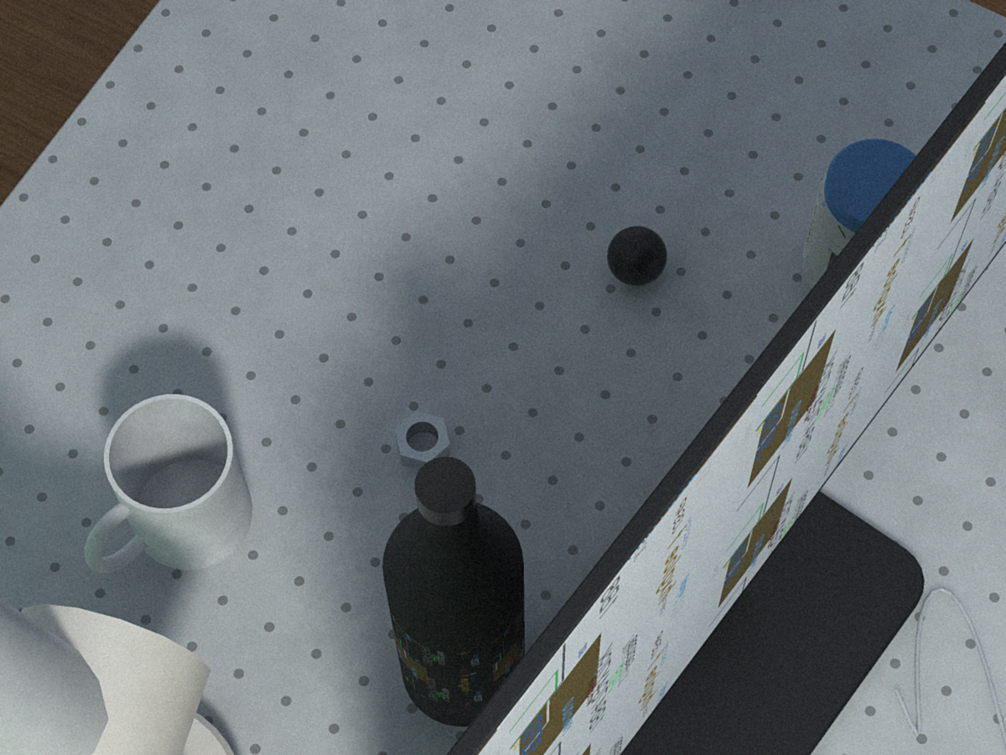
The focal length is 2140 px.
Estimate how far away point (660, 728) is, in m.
1.292
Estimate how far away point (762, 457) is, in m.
1.013
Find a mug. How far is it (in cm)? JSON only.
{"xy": [171, 473], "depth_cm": 137.2}
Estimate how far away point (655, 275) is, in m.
1.406
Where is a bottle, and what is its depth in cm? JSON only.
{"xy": [454, 596], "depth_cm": 111.6}
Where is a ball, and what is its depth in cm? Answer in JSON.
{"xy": [636, 256], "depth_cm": 139.5}
